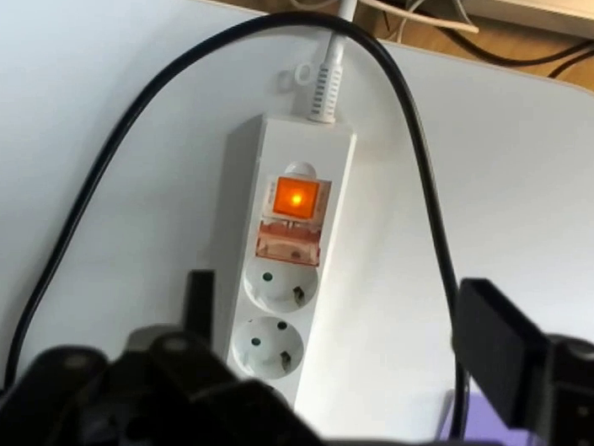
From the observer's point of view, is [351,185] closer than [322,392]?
Yes

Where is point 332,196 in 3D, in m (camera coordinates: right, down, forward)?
(0.018, -0.013, 0.324)

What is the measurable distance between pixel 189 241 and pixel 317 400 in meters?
0.13

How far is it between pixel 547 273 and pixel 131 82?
10.34 inches

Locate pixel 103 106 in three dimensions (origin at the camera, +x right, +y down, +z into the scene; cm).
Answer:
(-11.1, -6.7, 34.6)

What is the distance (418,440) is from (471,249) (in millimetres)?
138

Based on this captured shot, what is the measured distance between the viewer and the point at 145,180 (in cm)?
35.9

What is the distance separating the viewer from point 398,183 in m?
0.36

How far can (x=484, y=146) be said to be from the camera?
1.165ft

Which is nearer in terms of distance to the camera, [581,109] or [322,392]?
[581,109]

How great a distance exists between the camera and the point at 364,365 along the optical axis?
392 mm

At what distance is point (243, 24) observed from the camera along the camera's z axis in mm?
331

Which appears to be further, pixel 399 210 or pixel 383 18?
pixel 383 18

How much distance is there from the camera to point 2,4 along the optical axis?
330 mm

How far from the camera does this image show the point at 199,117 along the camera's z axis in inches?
13.70

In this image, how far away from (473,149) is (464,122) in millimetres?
16

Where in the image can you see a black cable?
(138, 105)

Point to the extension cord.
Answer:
(295, 244)

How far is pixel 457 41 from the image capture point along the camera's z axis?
3.509 feet
